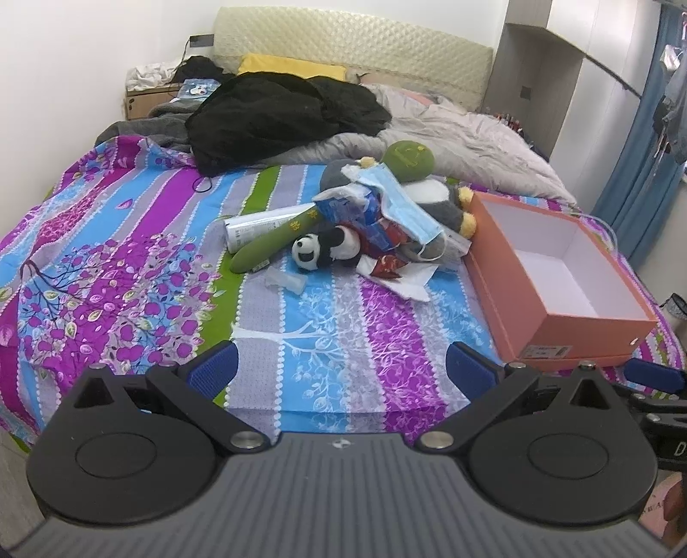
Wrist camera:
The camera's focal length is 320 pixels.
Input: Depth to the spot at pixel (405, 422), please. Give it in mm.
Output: 339 mm
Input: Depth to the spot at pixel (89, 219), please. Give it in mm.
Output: 505 mm
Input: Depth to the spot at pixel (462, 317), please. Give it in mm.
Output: 449 mm
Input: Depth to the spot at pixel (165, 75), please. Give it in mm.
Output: 1418 mm
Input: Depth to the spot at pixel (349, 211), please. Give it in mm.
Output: 508 mm
